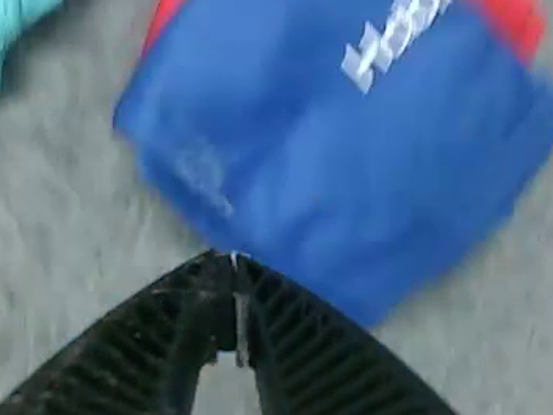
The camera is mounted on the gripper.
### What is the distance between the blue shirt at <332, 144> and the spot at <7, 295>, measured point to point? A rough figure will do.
14 cm

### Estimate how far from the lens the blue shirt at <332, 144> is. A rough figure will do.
29 cm

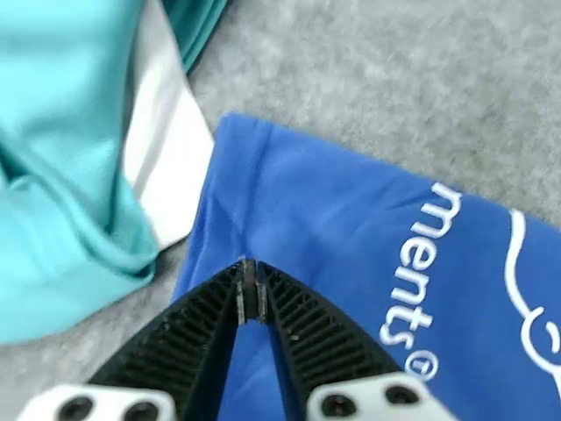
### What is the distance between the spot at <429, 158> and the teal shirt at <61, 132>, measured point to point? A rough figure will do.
13 cm

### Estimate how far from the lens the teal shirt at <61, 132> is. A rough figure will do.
12 cm

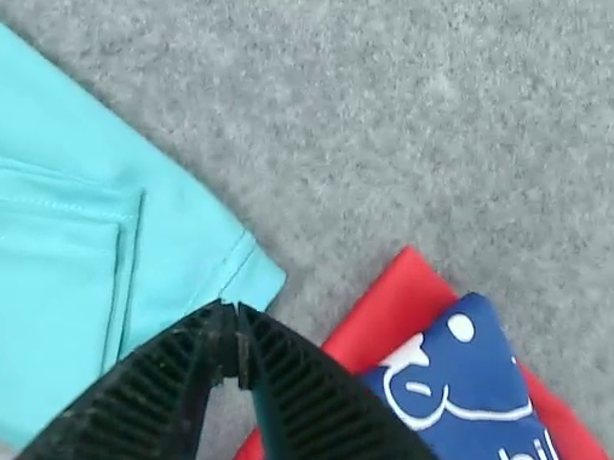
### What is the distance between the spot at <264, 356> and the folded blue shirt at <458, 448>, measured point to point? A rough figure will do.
15 cm

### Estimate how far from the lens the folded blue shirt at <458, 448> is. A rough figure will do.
23 cm

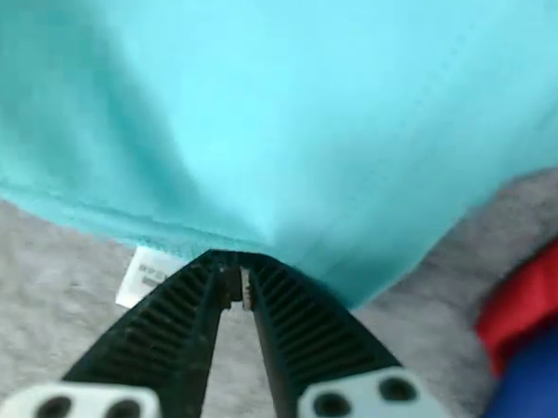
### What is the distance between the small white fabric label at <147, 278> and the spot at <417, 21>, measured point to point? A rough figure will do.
11 cm

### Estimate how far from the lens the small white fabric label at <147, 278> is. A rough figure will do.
14 cm

